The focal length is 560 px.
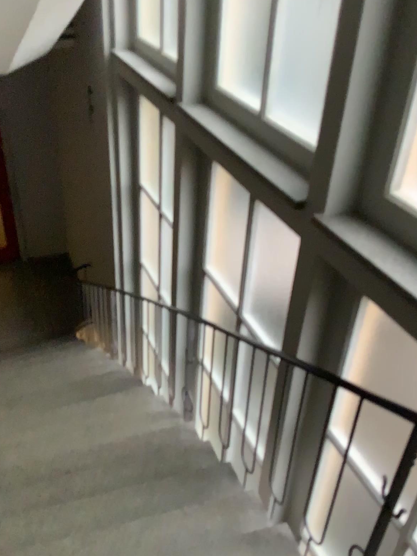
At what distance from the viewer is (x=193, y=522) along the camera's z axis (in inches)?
101

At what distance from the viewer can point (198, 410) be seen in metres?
3.63

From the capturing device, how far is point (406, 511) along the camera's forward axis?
2.05 m

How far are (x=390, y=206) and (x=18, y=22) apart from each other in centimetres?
301

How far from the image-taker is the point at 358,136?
2170mm

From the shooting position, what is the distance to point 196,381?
3623 millimetres

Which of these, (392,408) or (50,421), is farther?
(50,421)

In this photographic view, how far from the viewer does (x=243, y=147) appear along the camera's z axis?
2939 millimetres

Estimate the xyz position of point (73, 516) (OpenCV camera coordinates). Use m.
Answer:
(-0.66, 1.18, 2.70)

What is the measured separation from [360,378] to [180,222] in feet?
6.92

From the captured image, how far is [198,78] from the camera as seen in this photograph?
11.5 ft

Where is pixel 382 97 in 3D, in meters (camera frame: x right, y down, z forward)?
(0.63, -0.66, 2.05)

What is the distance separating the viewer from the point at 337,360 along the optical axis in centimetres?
268

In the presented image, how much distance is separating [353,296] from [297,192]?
0.52 m

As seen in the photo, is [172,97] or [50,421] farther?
[50,421]

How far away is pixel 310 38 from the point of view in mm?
2310

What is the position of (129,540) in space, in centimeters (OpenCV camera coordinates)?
(-35, 117, 244)

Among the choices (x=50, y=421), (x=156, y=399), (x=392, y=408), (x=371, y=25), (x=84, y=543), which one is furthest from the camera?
(x=156, y=399)

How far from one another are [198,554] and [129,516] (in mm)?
473

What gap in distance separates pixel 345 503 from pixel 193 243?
83.8 inches

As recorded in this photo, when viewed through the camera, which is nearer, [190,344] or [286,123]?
[286,123]

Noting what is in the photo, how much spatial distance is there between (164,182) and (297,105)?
2.23 meters

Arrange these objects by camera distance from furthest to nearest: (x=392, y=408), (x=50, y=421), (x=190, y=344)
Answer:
1. (x=50, y=421)
2. (x=190, y=344)
3. (x=392, y=408)
